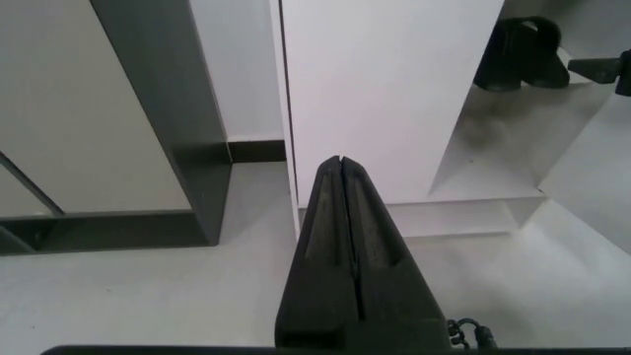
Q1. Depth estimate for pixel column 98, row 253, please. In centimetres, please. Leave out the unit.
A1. 61.1

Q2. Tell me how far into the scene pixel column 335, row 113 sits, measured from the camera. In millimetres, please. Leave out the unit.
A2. 395

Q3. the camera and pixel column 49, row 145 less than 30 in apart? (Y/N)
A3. Y

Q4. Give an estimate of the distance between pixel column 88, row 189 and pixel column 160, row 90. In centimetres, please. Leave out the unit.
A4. 20.2

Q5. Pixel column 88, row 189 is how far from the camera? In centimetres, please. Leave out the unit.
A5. 47.5

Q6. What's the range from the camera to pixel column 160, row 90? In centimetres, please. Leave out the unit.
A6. 40.7

